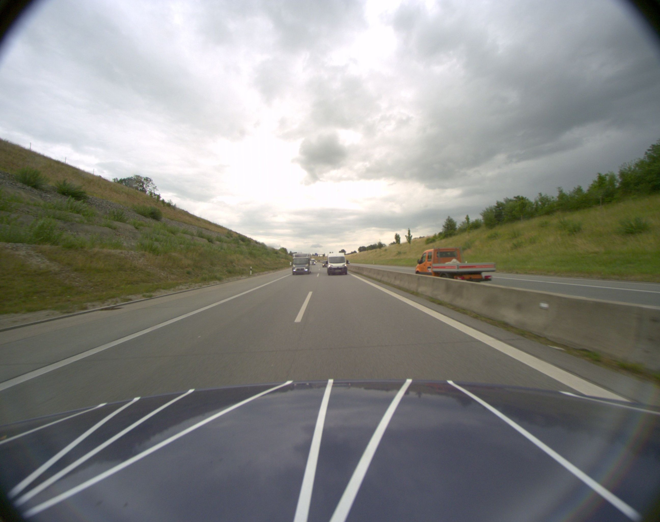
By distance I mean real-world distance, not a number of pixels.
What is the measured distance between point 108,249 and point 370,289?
19.1 meters

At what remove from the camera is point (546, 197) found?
119ft

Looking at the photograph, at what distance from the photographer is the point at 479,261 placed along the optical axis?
10892mm

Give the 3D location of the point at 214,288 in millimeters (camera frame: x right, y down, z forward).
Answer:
(-8296, 1729, 16429)

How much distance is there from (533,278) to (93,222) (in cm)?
3135

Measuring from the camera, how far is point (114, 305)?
9605 millimetres

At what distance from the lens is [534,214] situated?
38.4 m

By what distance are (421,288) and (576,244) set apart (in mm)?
22842

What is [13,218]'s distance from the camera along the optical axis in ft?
48.5

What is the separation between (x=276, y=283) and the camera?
1823 centimetres

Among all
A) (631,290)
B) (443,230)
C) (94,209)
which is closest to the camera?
(631,290)

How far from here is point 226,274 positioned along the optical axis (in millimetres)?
23693

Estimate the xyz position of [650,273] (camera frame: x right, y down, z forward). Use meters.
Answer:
(19.02, 0.57, 13.80)

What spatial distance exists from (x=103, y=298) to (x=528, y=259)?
33.6 m

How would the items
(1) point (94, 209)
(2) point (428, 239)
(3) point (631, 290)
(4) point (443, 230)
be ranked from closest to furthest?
(3) point (631, 290)
(1) point (94, 209)
(4) point (443, 230)
(2) point (428, 239)

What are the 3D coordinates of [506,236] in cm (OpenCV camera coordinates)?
(2638, -409, 3500)

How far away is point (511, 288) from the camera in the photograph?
8.85 metres

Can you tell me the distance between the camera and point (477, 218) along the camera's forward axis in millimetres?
53225

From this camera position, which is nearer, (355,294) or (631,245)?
(355,294)

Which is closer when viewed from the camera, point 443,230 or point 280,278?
point 280,278

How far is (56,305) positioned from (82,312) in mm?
1650

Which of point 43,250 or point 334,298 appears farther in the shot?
point 43,250

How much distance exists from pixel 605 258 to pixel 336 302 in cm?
2190
